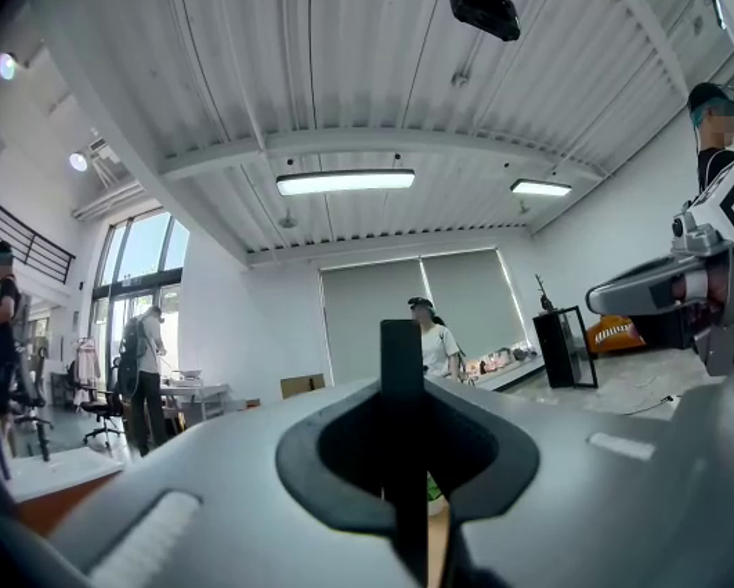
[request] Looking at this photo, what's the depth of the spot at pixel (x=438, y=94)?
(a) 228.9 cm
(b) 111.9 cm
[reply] b
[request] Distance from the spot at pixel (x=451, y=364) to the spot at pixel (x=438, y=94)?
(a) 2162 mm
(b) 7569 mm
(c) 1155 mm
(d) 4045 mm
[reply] a
